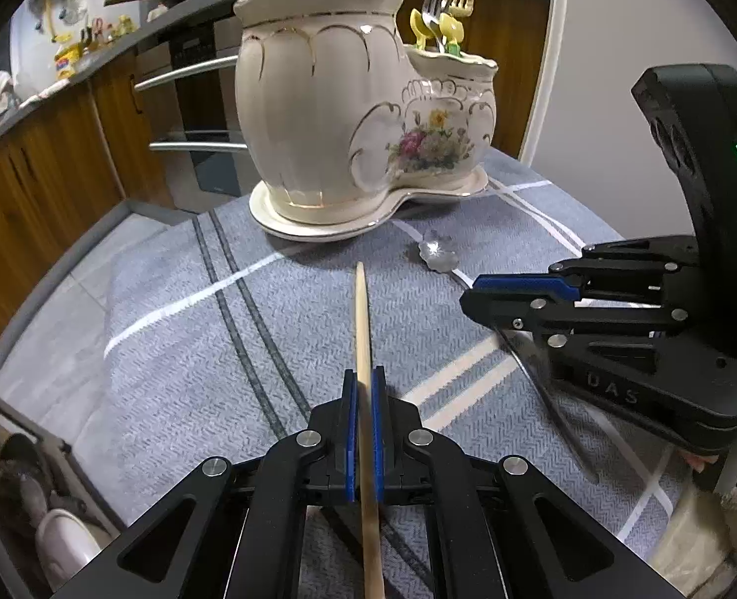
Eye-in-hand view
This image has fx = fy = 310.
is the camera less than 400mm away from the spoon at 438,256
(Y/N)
Y

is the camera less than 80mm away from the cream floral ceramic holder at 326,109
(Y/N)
N

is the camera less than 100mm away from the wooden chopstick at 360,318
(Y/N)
N

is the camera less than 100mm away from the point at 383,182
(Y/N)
N

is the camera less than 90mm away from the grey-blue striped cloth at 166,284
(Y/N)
N

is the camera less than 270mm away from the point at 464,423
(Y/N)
Y

